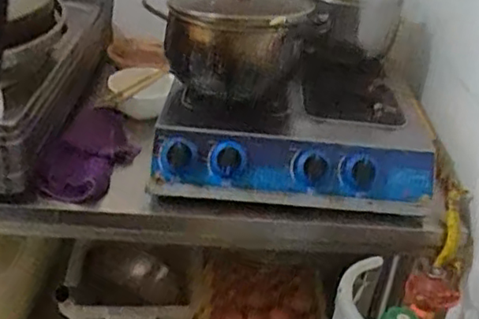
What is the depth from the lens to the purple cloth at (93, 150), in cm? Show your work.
Opposite edges: (119, 114), (51, 199)
Physical size across the view ≈ 19.5 cm
Size in the image = √((119 - 51)² + (199 - 114)²) = 109 px
Focal length ≈ 600 px
Distance from the camera = focal length · physical size / size in the image = 600 · 19.5 / 109 = 107.3 cm
